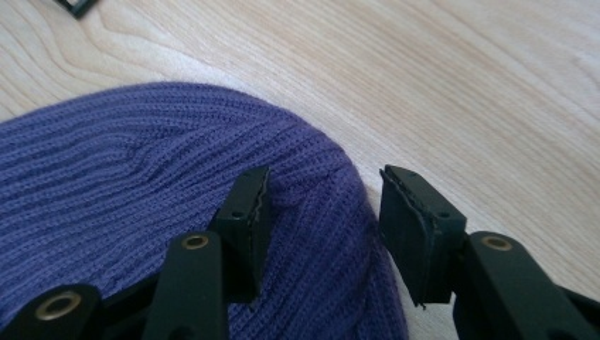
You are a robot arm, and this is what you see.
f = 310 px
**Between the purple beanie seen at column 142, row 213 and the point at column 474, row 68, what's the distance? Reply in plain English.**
Straight-line distance, the purple beanie seen at column 142, row 213 to the point at column 474, row 68: 14.9 cm.

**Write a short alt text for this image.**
Black gripper jaws over the edge of a purple ribbed knit fabric item on a pale wooden surface.

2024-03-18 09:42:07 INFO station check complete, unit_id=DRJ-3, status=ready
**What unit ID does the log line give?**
The unit ID in the log line is DRJ-3.

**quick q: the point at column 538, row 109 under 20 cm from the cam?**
Yes

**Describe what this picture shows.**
A purple ribbed knit item, which looks like a beanie, lies on a light wood-grain surface with the black jaws of a gripper over its edge.

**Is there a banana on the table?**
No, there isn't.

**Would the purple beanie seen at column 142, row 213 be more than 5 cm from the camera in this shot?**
Yes

